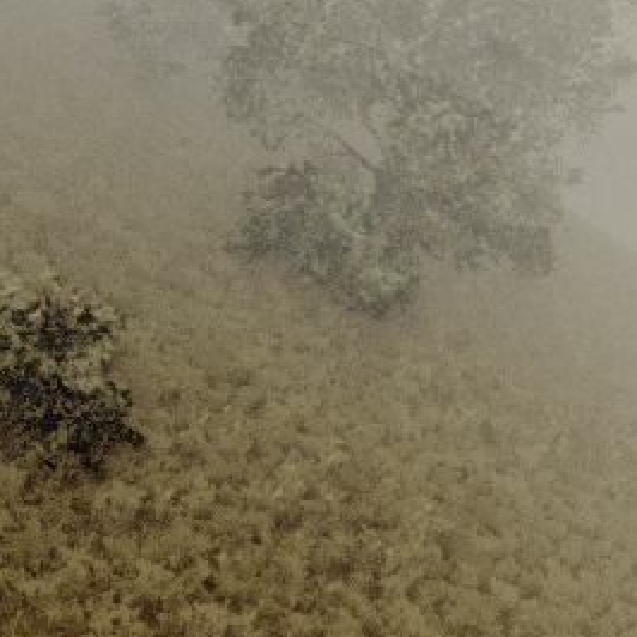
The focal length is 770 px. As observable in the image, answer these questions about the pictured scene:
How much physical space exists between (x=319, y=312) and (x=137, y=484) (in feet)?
28.3

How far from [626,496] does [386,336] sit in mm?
7248

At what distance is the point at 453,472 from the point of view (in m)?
15.2

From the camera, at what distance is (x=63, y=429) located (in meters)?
12.1

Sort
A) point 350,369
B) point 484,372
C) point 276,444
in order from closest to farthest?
point 276,444 → point 350,369 → point 484,372

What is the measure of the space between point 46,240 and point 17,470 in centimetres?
814

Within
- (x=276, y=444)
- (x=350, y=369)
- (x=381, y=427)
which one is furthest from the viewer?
(x=350, y=369)

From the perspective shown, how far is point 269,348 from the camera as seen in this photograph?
18.3m

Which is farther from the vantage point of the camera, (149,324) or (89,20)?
(89,20)

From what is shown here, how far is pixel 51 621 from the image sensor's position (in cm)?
1047

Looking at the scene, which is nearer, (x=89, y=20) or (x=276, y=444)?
(x=276, y=444)

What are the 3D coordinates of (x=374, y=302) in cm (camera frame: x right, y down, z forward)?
(158, -35, 2029)

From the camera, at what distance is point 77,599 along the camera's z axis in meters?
11.0

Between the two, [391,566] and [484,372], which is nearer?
[391,566]

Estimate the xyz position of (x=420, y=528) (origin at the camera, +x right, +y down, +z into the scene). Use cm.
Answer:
(184, 379, 1344)

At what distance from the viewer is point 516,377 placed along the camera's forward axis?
19920 millimetres

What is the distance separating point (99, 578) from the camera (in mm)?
11209

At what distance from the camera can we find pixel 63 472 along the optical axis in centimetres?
1295

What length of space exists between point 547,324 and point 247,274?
10495 mm

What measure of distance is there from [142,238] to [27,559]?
1112cm

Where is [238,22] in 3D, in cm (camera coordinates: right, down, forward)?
(-161, -680, 1978)

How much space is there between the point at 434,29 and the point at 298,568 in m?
14.6
